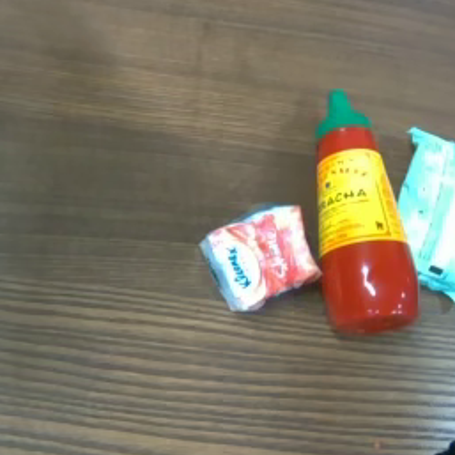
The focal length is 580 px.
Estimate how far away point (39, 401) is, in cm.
36.2
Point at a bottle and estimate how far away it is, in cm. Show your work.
Location: (365, 250)
Edge pixels: (319, 214), (395, 208)
Span in the image = √((395 - 319)² + (214 - 208)²) = 76 px
Physical span ≈ 4.9 cm
Distance = focal length × physical span / span in the image = 580 × 4.9 / 76 = 37.4 cm
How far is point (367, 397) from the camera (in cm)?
40.3
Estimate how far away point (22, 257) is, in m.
0.381
